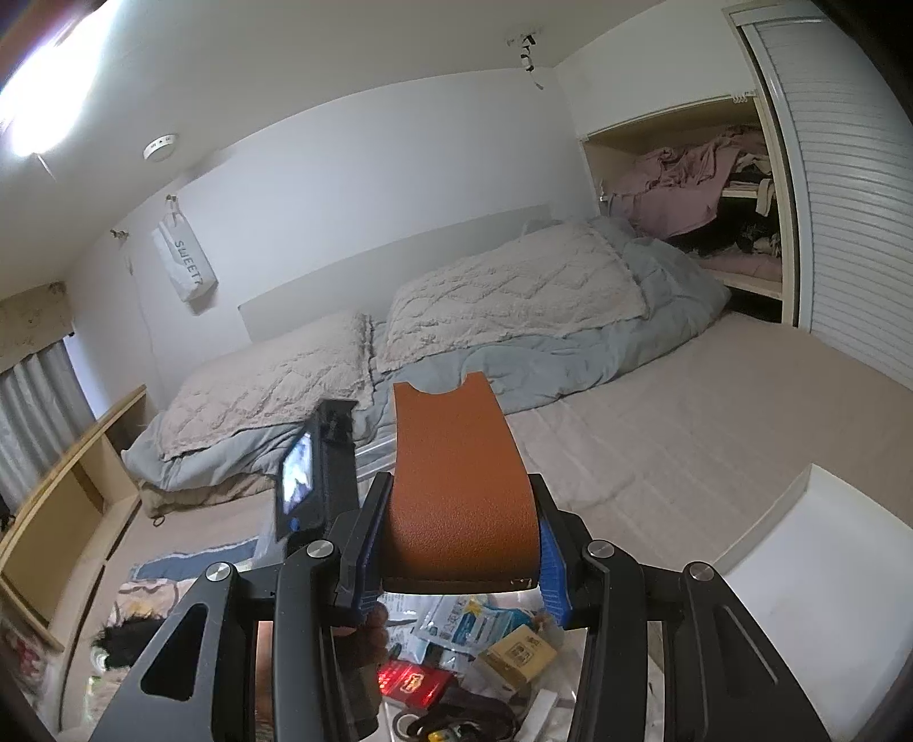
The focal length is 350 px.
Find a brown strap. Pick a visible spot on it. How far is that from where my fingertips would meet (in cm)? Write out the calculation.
Where the fingertips would meet: at (462, 490), depth ≈ 12.9 cm
Brown strap: at (461, 527), depth ≈ 9.0 cm
Forward = object depth - fingertip depth = 9.0 - 12.9 = -3.9 cm
Right of the fingertips ≈ -0.1 cm
Down from the fingertips ≈ 0.0 cm
Total distance = √(forward² + right² + down²) = √((-3.9)² + (-0.1)² + 0.0²) = 3.9 cm
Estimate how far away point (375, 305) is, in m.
1.144
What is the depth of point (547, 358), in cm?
78.0
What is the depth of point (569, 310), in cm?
79.5
